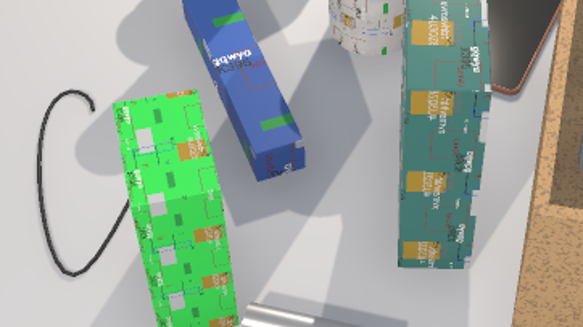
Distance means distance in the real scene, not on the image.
Query: Calculate the distance from the spot at pixel 380,240 to the spot at pixel 343,8.
Result: Approximately 22.2cm
Query: does the spot at pixel 401,31 sit further than 54cm away from the lens
Answer yes or no.
Result: Yes
Query: what depth is the spot at pixel 501,111 at
Result: Approximately 111.4cm
Query: How far is the spot at pixel 84,16 from where the picture was taken?
Result: Approximately 120.7cm
Query: Distance of the spot at pixel 282,107 from camera < 85cm? Answer yes or no.
Result: No
Query: What is the depth value of the spot at pixel 380,240?
Result: Approximately 103.1cm
Query: What's the distance from my viewpoint to the spot at pixel 567,181?
Result: Approximately 105.8cm
